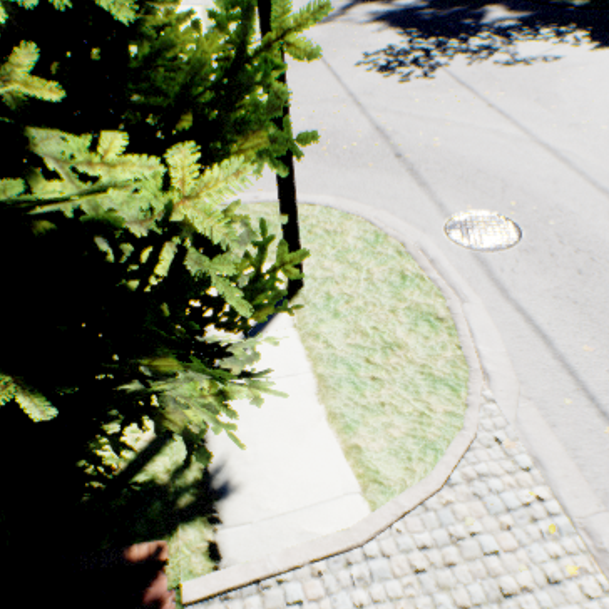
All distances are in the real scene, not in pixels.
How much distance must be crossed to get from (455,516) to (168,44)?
401cm

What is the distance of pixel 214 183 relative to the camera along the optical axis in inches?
84.9

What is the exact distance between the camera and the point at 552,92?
1269cm

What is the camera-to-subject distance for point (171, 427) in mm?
3461

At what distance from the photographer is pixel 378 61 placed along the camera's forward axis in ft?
50.1

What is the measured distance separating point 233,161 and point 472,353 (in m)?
4.61

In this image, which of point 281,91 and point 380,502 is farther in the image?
point 380,502

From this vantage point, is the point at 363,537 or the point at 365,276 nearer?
the point at 363,537

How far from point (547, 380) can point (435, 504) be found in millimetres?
2108

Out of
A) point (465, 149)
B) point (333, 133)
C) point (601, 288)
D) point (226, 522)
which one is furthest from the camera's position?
point (333, 133)

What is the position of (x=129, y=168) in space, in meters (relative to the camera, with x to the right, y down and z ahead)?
(-0.72, -0.54, 2.36)

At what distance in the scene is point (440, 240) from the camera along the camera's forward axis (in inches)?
319

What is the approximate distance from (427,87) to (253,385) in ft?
38.5

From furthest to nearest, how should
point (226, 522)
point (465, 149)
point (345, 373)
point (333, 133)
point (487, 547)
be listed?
point (333, 133) > point (465, 149) > point (345, 373) > point (226, 522) > point (487, 547)

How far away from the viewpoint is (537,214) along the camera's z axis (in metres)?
8.49

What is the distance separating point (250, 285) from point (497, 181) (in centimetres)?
708

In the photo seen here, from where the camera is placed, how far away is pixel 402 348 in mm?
6135

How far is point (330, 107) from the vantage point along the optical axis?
501 inches

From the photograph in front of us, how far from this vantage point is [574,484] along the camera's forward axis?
4.63m

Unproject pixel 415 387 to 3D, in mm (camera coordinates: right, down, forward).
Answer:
(1199, 914, 5636)

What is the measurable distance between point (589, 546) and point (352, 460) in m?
2.15

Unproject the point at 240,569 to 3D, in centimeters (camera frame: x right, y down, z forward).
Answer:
(-53, 219, 415)

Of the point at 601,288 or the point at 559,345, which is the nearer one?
the point at 559,345
